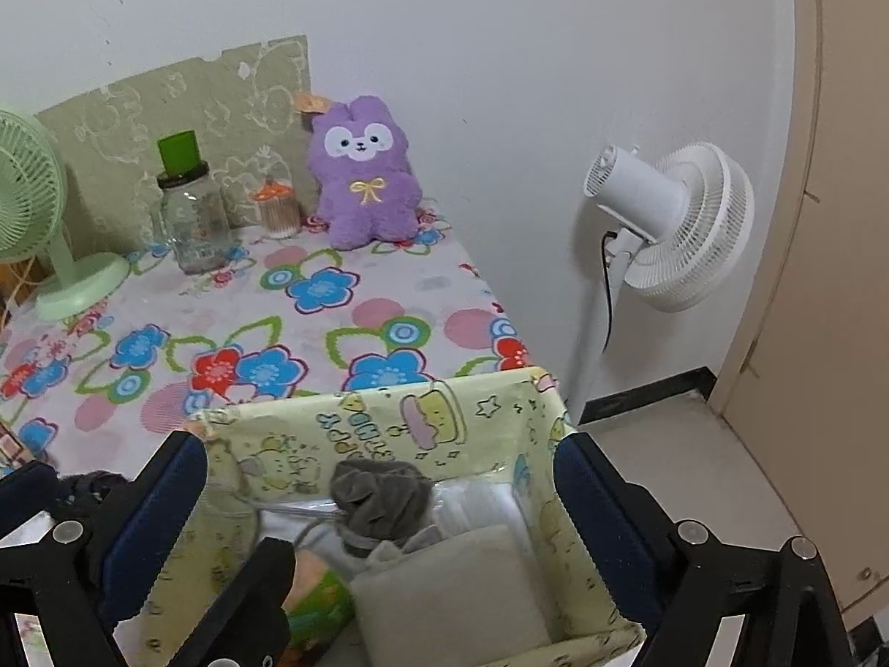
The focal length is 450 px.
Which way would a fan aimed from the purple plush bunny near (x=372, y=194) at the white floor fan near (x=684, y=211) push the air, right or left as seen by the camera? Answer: right
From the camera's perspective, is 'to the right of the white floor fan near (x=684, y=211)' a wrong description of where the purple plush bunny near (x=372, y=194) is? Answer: yes
